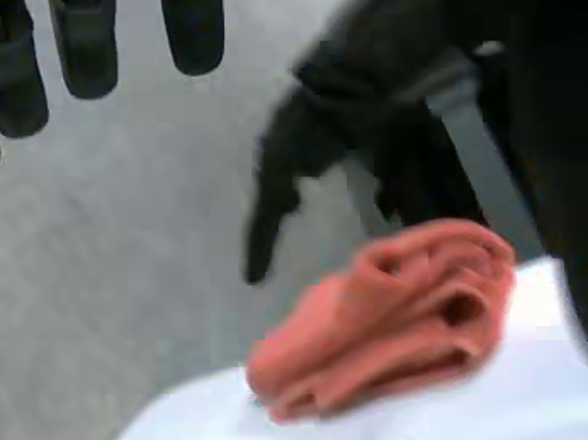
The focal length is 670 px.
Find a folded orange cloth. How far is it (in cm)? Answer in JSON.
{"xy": [398, 313], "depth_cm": 51.1}
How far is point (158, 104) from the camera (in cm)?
110.5
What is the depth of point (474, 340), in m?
0.494
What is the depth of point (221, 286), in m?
1.096
